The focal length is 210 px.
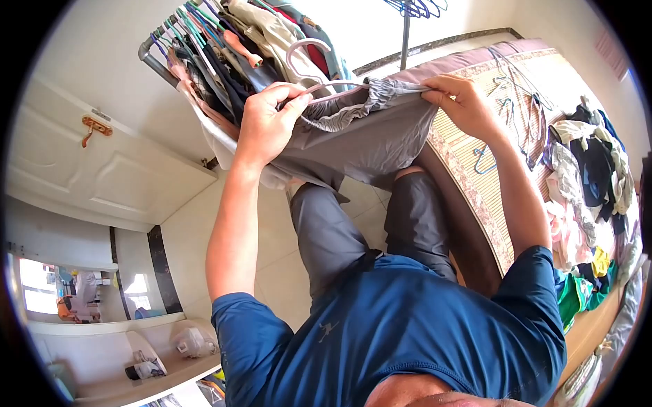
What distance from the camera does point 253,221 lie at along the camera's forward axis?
1.040ft

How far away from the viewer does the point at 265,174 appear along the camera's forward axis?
53.8cm

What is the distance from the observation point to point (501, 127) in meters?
0.226

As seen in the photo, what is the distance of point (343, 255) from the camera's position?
22.99 inches

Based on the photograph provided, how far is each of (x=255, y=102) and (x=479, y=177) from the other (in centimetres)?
56.5

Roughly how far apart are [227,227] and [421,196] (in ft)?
1.585

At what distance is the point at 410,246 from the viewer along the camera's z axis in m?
0.544

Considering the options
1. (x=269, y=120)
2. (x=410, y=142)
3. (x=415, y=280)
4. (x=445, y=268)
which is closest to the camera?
(x=269, y=120)

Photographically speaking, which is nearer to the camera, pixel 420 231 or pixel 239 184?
pixel 239 184

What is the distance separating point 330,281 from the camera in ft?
1.773

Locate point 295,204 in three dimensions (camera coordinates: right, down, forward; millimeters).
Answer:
(-92, 3, 637)

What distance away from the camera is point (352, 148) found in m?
0.409

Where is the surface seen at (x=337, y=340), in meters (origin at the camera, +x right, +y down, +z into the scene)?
(0.013, 0.170, 0.226)

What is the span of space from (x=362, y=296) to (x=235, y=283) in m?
0.208

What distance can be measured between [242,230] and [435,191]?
0.501m

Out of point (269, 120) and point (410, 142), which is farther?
point (410, 142)

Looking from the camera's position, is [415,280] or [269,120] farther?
[415,280]

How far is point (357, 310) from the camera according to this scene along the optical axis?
0.930 ft

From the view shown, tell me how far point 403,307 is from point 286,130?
0.285 m

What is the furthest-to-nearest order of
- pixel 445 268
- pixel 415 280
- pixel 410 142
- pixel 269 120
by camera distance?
1. pixel 445 268
2. pixel 410 142
3. pixel 415 280
4. pixel 269 120

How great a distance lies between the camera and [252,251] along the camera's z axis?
0.328 meters

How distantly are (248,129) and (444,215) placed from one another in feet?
1.760

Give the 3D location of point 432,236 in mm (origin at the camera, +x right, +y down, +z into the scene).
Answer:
(286, 89, 518)
